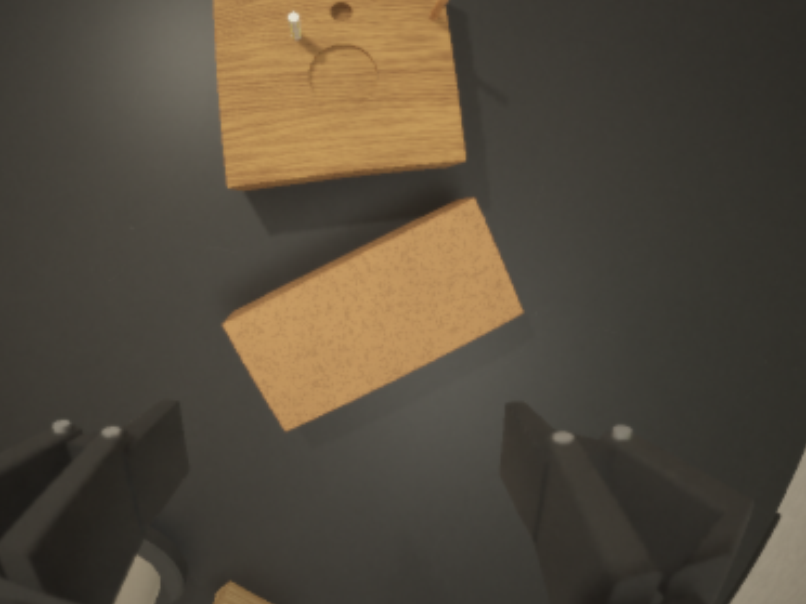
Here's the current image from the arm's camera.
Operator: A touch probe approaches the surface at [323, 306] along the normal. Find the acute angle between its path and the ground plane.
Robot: About 90 degrees
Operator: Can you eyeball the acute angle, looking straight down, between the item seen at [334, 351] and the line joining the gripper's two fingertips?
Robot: About 26 degrees
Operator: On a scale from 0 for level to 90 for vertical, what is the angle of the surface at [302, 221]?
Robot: About 0 degrees
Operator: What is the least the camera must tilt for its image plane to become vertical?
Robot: About 76 degrees
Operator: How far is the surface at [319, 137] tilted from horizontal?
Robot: About 0 degrees
